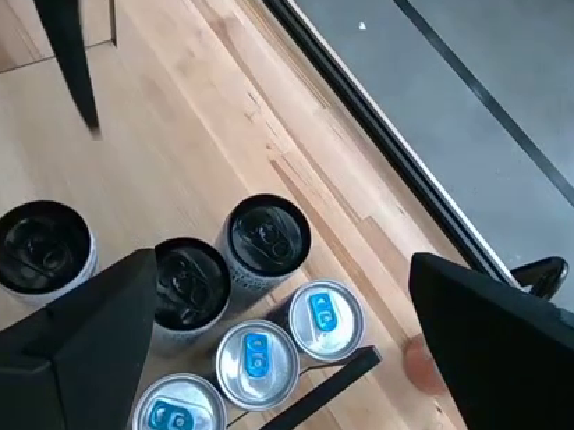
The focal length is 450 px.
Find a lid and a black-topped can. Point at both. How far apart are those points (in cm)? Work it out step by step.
Lid: at (258, 362), depth ≈ 27.0 cm
Black-topped can: at (264, 241), depth ≈ 28.3 cm
Gap across the image ≈ 7.1 cm
Depth gap = 28.3 - 27.0 = 1.3 cm
Distance = √(gap across the image² + depth gap²) = √(7.1² + 1.3²) = 7.2 cm
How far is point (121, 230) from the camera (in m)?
0.421
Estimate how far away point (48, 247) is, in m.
0.253
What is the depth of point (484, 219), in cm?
165.1
